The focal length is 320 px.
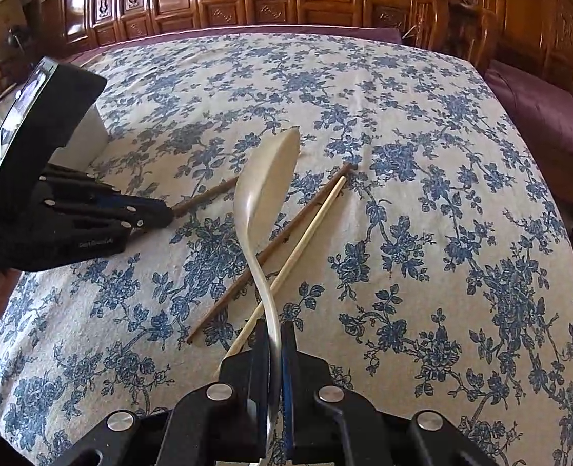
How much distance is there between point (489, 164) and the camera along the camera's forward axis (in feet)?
0.978

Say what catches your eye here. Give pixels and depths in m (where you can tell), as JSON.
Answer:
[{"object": "purple-cushioned bench", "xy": [558, 122]}, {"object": "cream spoon", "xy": [263, 179], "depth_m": 0.123}, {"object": "blue floral tablecloth", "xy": [430, 215], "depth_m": 0.250}]

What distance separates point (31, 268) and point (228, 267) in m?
0.135

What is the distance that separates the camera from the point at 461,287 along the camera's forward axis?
205 millimetres

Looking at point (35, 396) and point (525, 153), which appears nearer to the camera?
point (35, 396)

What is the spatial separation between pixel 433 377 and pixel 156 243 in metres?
0.225

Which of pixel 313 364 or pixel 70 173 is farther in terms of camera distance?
pixel 70 173

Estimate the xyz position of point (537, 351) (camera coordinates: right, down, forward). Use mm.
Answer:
(187, 82, 165)

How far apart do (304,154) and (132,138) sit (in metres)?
0.218

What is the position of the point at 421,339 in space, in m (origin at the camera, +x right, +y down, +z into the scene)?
(0.088, 0.067, 0.182)

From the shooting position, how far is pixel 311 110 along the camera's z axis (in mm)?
364

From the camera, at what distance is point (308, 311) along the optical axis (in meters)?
0.199

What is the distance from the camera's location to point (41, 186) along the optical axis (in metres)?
0.155

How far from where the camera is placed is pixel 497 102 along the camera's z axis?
0.414 metres

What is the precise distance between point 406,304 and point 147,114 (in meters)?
0.396

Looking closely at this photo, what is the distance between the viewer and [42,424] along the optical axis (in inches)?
5.49

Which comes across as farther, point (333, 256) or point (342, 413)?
point (333, 256)

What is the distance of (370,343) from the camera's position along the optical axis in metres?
0.183
